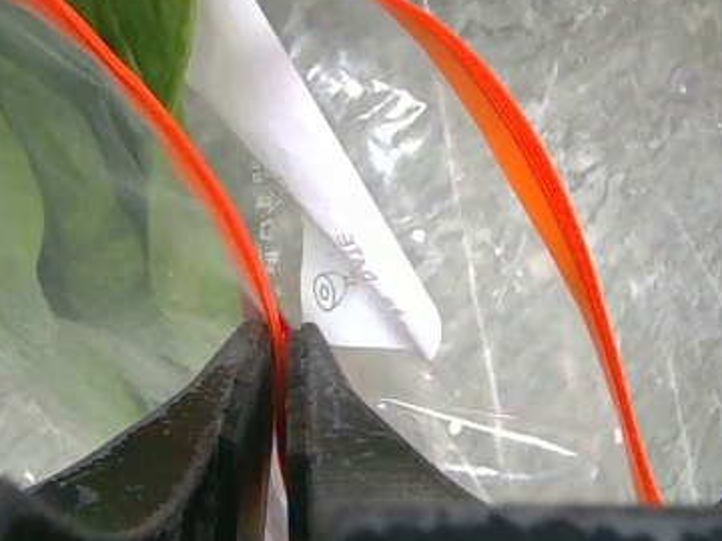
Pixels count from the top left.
(1) Find the distance between the surface at x=207, y=409 and the camera.
Solution: It's about 100 millimetres away.
(2) How far away from the viewer does the surface at x=720, y=195 sit?
Solution: It's roughly 543 millimetres from the lens.
(3) the depth at the surface at x=704, y=43?
Solution: 555 millimetres.
(4) What is the direct line distance between the surface at x=676, y=419 and the surface at x=720, y=195?
Solution: Roughly 144 millimetres in a straight line.
